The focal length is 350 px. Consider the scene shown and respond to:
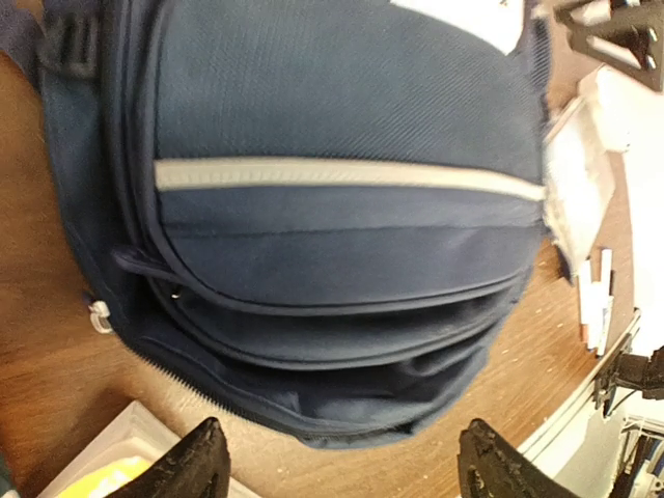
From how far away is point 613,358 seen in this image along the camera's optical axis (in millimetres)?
464

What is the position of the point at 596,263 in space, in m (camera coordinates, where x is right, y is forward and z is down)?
(0.370, 0.414, 0.005)

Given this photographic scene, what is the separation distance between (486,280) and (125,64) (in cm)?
19.0

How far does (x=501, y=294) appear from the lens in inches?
7.15

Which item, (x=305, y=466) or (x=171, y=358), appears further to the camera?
(x=305, y=466)

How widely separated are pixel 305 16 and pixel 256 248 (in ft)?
0.340

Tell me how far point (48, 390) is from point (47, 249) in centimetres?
7.3

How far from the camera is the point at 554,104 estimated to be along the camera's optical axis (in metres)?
0.356

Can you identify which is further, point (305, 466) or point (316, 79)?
point (305, 466)

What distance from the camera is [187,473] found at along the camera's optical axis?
2.59 inches

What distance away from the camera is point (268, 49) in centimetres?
12.2

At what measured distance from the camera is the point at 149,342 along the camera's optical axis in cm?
13.1

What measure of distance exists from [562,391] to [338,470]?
13.21 inches

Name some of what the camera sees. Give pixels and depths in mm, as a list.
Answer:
- bag [342,209]: 135 mm

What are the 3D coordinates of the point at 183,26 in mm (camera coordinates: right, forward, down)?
(-61, 106, -91)

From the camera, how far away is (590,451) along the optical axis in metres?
0.467

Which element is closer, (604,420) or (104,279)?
(104,279)

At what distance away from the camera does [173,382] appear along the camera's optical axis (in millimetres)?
163
